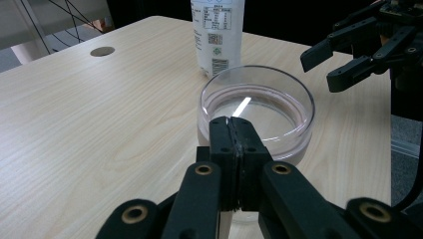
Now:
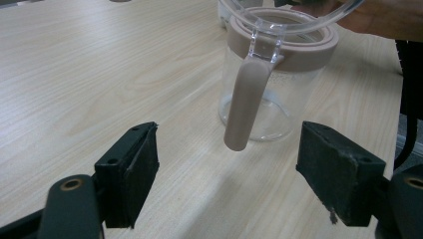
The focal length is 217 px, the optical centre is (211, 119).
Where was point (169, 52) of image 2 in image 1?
[150, 114]
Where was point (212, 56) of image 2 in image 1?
[195, 114]
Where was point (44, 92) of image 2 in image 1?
[20, 184]
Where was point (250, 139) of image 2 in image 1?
[235, 223]
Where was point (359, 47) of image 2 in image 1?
hidden
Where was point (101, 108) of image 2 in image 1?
[79, 198]
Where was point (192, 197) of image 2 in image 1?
out of view
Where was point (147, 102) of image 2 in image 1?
[127, 184]
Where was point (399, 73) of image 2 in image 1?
[387, 111]
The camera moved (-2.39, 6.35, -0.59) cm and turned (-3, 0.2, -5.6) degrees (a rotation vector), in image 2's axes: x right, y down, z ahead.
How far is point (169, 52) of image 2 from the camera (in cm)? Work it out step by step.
In image 1: (150, 114)
Lens distortion: small
Corrected for the turn = (150, 114) rotated by (3, -0.2, 5.6) degrees = (150, 97)
Disparity in y = 97 − 52 = 45 px
Pixels from centre = 97 − 119 = -22 px
Depth = (focal length × move down − pixels from centre × move ahead) / disparity = (217 × 6.35 − (-22) × (-0.59)) / 45 = (1377.95 − 12.98) / 45 = 1364.97 / 45 = 30.3 cm
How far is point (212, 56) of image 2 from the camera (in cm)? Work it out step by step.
In image 1: (195, 114)
Lens distortion: small
Corrected for the turn = (195, 114) rotated by (3, -0.2, 5.6) degrees = (195, 101)
Disparity in y = 101 − 56 = 45 px
Pixels from centre = 101 − 119 = -18 px
Depth = (focal length × move down − pixels from centre × move ahead) / disparity = (217 × 6.35 − (-18) × (-0.59)) / 45 = (1377.95 − 10.62) / 45 = 1367.33 / 45 = 30.4 cm
